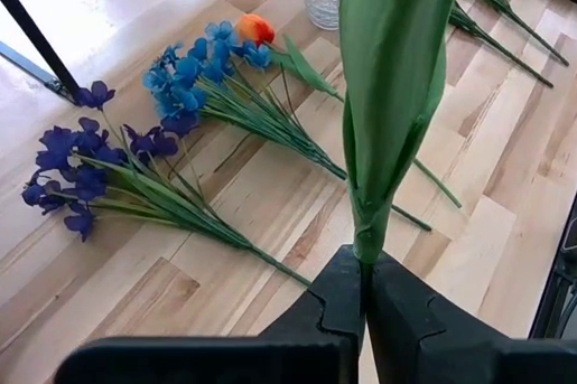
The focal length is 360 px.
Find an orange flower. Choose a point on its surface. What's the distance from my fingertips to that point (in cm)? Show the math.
Where the fingertips would meet: pixel (365, 265), depth ≈ 11.0 cm
Orange flower: pixel (253, 27), depth ≈ 40.7 cm
Ahead = object depth − fingertip depth = 40.7 − 11.0 = 29.7 cm
Right of the fingertips ≈ -9.8 cm
Down from the fingertips ≈ -21.7 cm
Total distance = √(ahead² + right² + down²) = √(29.7² + (-9.8)² + (-21.7)²) = 38.1 cm
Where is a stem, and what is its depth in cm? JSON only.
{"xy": [422, 167], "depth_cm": 39.4}
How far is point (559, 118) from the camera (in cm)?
46.1
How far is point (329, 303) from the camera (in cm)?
6.9
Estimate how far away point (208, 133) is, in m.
0.372
